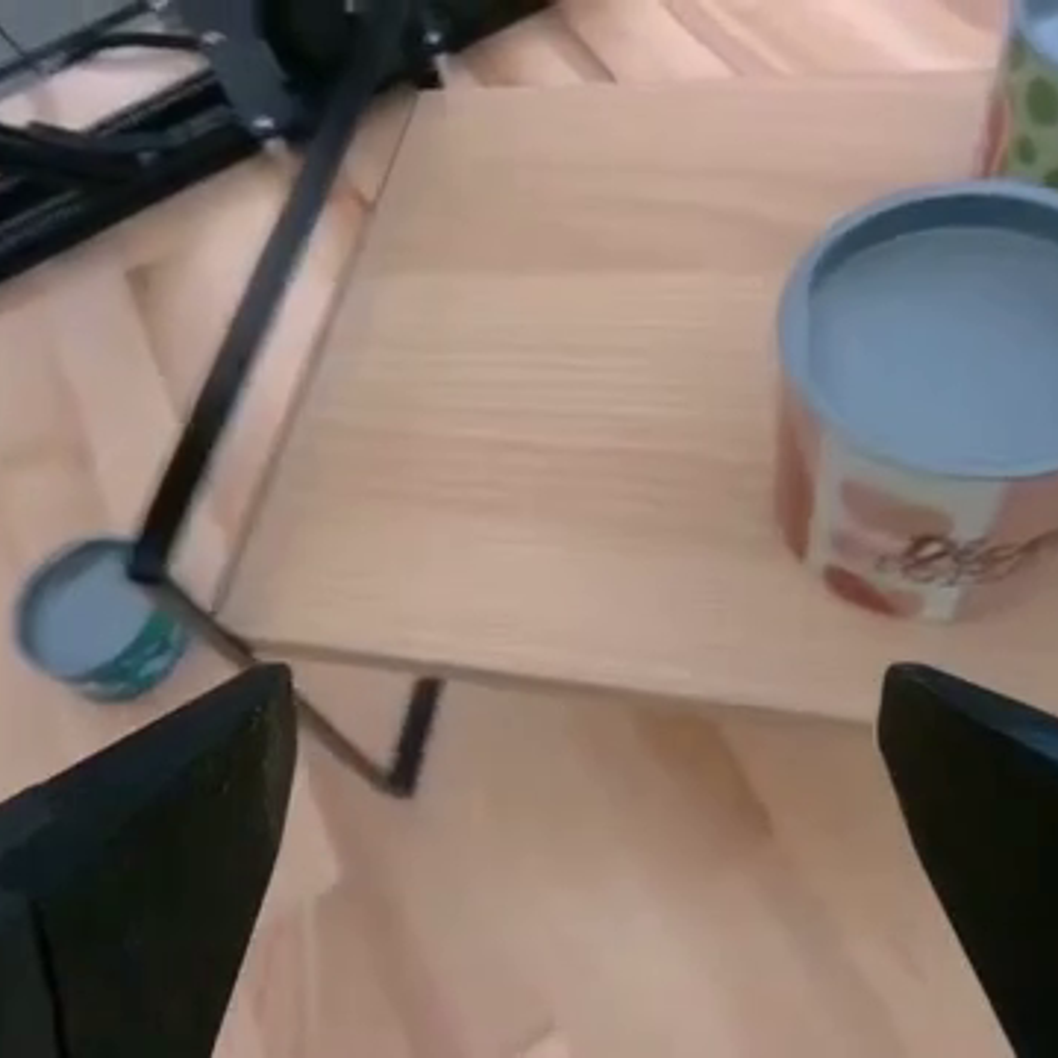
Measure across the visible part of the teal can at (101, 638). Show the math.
True size ≈ 7.0 cm
Endpoints: (48, 559), (138, 694)
Size in the image = √((138 − 48)² + (694 − 559)²) = 162 px
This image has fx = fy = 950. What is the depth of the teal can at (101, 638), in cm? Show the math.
Depth = focal length × true size / size in the image = 950 × 7.0 / 162 = 41.0 cm
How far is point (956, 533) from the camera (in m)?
0.163
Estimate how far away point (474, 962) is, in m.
0.319
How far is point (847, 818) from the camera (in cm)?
31.8
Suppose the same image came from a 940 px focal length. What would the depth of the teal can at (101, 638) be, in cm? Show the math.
Depth = focal length × true size / size in the image = 940 × 7.0 / 162 = 40.6 cm
